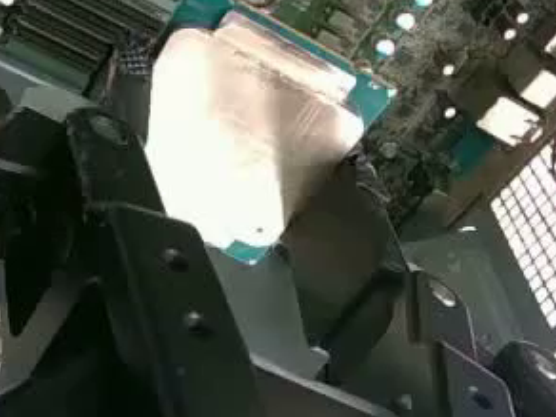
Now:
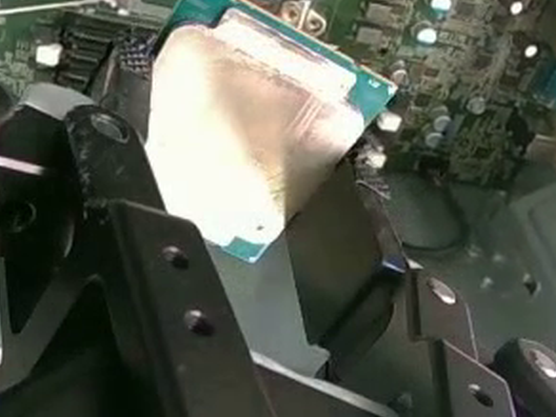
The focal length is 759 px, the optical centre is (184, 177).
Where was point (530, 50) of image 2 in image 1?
[449, 111]
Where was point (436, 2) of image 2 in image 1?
[381, 46]
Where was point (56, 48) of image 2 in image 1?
out of view
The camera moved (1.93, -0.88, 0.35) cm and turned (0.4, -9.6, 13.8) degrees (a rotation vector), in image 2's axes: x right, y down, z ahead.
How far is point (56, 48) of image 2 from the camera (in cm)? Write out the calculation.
In image 1: out of view, so can't triangulate
Estimated depth ~ 30.7 cm
